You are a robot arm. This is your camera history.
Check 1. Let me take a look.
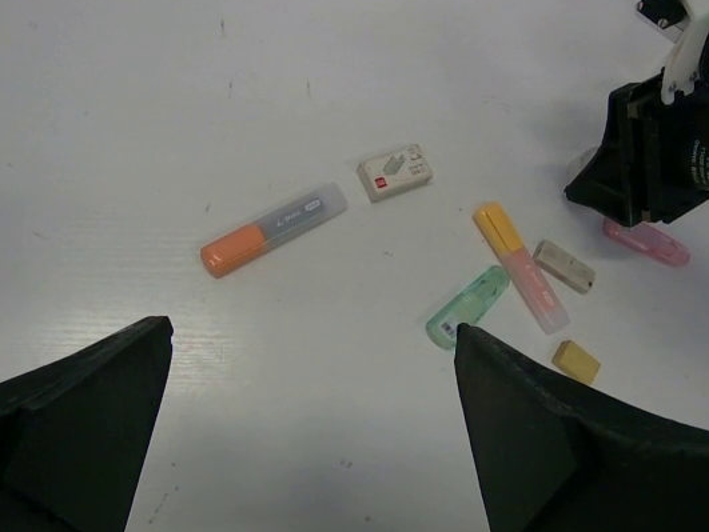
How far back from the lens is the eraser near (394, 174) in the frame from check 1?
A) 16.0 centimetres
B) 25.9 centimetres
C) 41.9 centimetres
C) 41.9 centimetres
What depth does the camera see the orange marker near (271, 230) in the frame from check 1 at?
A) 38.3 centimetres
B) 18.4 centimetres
A) 38.3 centimetres
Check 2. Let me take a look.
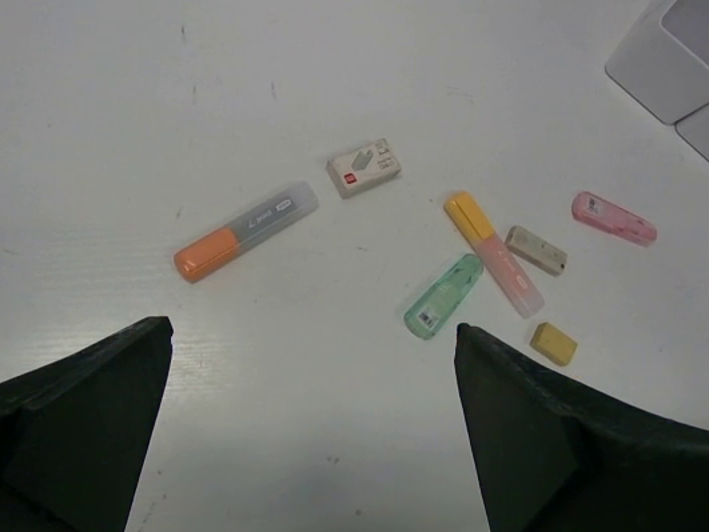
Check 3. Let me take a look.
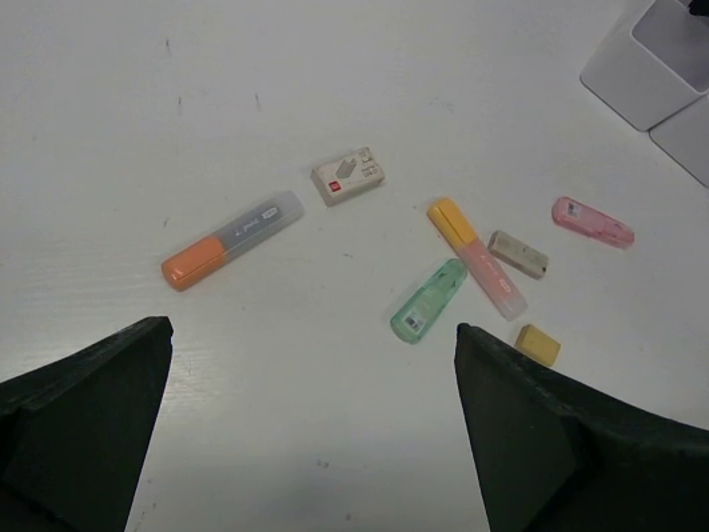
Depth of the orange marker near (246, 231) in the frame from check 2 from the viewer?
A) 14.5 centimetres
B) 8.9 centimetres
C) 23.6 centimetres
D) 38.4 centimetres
D) 38.4 centimetres
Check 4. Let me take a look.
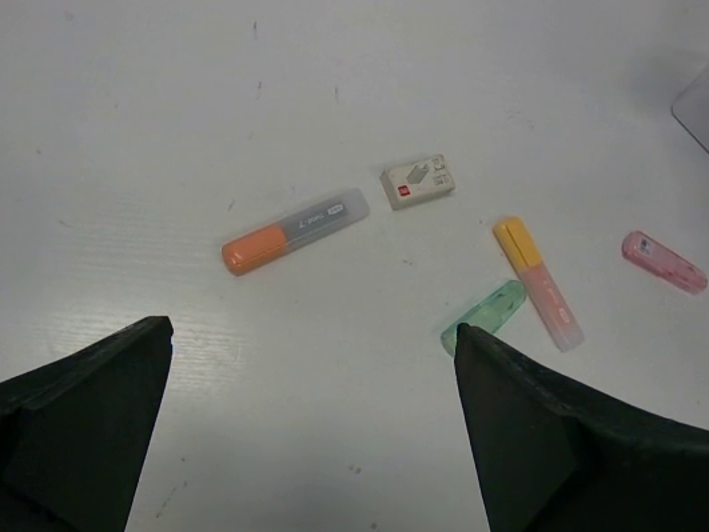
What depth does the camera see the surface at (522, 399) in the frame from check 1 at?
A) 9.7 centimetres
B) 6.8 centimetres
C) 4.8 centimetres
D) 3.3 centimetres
A) 9.7 centimetres
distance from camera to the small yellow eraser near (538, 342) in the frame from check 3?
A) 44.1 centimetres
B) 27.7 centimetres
A) 44.1 centimetres
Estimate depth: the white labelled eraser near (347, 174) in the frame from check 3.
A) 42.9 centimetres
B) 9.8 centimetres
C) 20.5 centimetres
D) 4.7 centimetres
A) 42.9 centimetres
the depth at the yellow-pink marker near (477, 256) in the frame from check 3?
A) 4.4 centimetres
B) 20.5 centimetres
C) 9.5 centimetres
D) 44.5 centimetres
D) 44.5 centimetres
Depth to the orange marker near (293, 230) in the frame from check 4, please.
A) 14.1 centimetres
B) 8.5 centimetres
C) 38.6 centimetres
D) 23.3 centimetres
C) 38.6 centimetres
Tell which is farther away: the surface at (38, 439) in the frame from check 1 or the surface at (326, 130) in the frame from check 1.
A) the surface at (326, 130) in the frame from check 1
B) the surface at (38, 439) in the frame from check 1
A) the surface at (326, 130) in the frame from check 1
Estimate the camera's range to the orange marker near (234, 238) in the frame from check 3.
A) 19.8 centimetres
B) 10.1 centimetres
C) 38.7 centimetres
C) 38.7 centimetres
